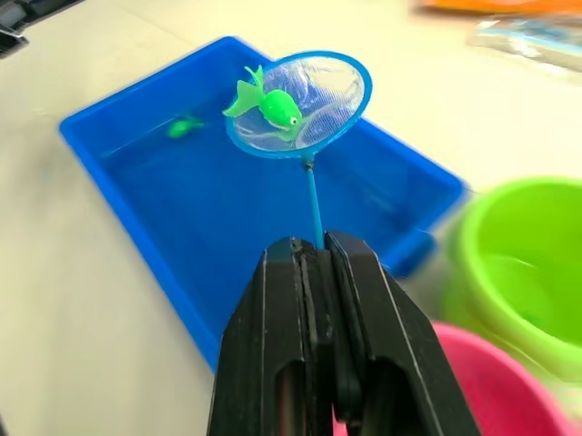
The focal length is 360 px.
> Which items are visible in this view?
Gripper, net, toy fish, blue bin, green and pink containers
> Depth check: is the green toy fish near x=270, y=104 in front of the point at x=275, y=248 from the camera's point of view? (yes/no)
no
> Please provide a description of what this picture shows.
A black gripper holds a small blue net with a green toy fish in it above a blue bin, with a green container and a pink container to the right.
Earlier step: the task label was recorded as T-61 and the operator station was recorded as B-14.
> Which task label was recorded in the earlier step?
T-61
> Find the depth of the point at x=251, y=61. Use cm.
35.6
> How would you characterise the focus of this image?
Sharp near the centre, blurred background
